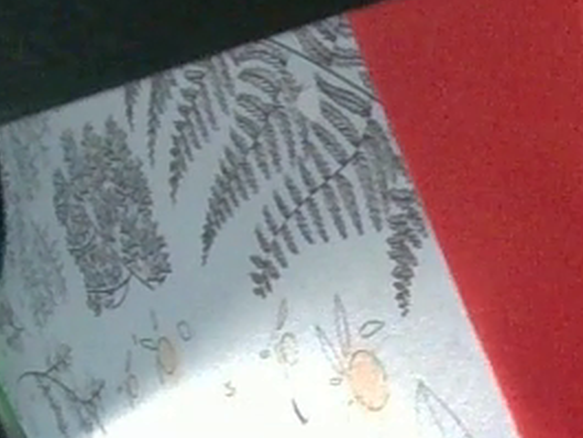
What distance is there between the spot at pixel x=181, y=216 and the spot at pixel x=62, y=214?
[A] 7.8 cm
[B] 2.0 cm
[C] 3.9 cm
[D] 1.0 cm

A

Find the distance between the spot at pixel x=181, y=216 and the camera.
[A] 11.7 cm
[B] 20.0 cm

B

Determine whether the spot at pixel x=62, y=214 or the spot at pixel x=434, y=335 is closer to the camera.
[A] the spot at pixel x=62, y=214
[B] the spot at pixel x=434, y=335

B

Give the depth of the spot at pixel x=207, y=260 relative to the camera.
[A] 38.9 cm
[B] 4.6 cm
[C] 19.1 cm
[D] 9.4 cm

C

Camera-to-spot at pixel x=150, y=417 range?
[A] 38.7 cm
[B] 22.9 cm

B

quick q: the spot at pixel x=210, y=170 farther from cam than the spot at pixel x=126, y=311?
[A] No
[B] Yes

A

